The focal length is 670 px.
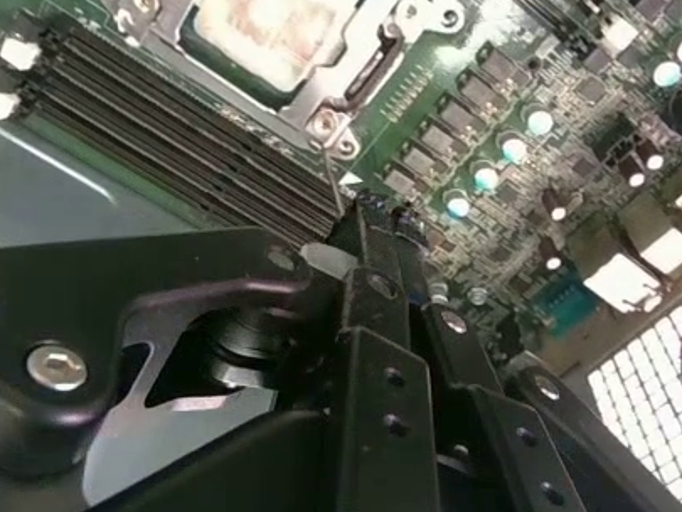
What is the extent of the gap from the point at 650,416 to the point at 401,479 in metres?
0.17

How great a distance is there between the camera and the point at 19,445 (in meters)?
0.06

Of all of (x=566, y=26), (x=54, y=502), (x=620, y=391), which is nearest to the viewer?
(x=54, y=502)

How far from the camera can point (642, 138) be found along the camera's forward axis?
23.2cm

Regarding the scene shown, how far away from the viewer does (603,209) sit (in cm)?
24.9

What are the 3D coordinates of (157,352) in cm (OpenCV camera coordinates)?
(-2.6, 1.4, 9.3)

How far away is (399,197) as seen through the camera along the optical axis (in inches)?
9.86

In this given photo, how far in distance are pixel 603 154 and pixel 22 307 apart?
0.21 m

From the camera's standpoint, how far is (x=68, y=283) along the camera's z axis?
0.08 metres

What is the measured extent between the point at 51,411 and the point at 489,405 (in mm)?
59

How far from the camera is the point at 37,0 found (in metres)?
0.21

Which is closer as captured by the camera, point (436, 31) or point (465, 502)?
point (465, 502)

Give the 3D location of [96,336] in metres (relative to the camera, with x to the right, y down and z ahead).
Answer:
(-0.028, 0.009, 0.075)

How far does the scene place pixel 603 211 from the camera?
24.9cm

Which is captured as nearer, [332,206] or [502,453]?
[502,453]

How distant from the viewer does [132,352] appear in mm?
92

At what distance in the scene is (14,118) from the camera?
23.8 cm

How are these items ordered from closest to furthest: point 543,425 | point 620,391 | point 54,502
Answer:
point 54,502 → point 543,425 → point 620,391

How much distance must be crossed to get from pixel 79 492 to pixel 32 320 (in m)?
0.02

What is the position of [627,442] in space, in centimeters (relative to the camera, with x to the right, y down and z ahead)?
(9.3, 6.1, 21.7)

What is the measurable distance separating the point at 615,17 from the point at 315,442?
0.17 meters

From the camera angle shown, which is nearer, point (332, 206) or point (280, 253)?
point (280, 253)

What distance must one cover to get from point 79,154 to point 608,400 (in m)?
0.21
